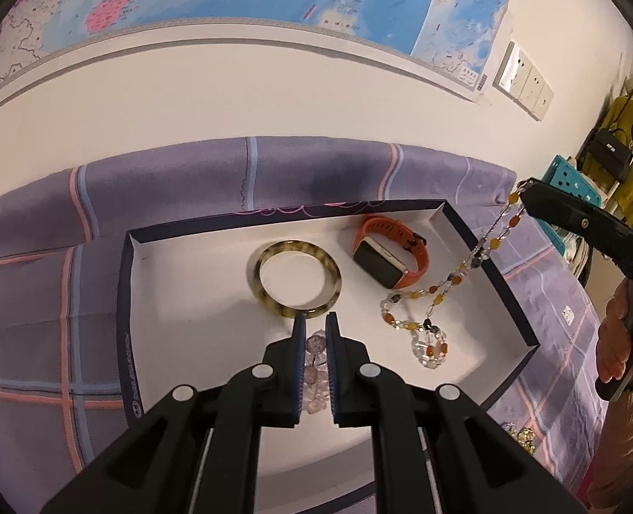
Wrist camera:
The image puts the point at (413, 376) at a depth of 157 millimeters.
In this image, the depth of the point at (133, 388) is roughly 93 millimeters.
Comparing how far the point at (290, 344) and the point at (367, 109) are from the camera, the nearer is the point at (290, 344).
The distance from the camera to the point at (491, 157) is 389 millimeters.
